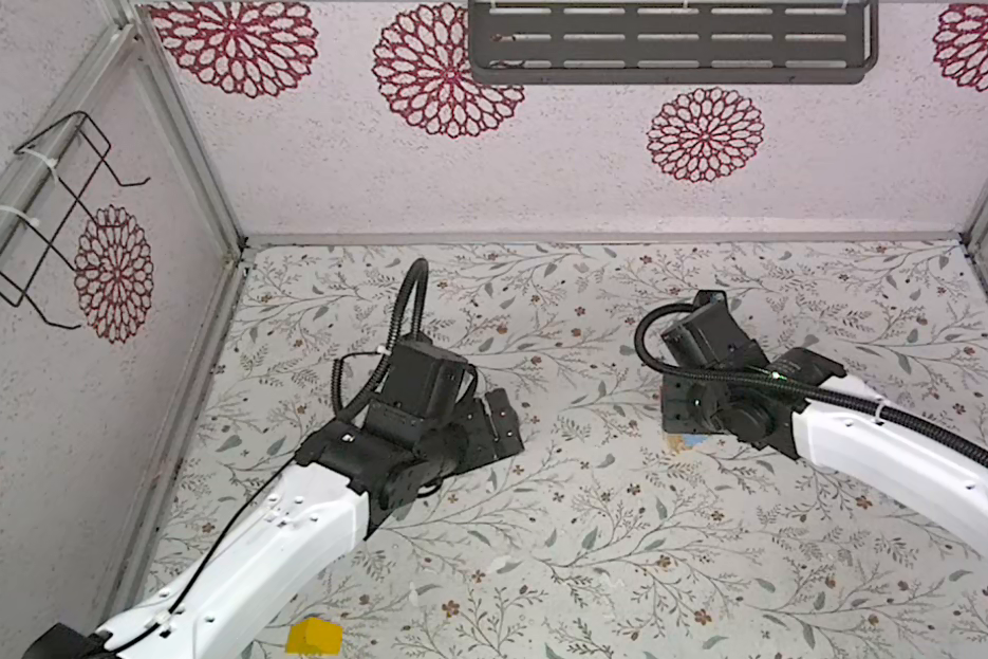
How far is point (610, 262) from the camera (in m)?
1.22
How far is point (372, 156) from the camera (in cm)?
116.0
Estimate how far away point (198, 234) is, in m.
1.20
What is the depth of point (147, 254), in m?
1.05
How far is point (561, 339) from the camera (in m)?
1.12
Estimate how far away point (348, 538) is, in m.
0.56
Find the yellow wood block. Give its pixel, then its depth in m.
(314, 636), 0.846 m
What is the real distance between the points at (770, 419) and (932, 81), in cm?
69.7
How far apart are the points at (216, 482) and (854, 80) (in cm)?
93.0
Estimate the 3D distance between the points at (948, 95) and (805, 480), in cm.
57.3
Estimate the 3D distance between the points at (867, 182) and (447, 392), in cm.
82.9
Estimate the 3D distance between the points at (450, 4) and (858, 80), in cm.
51.4
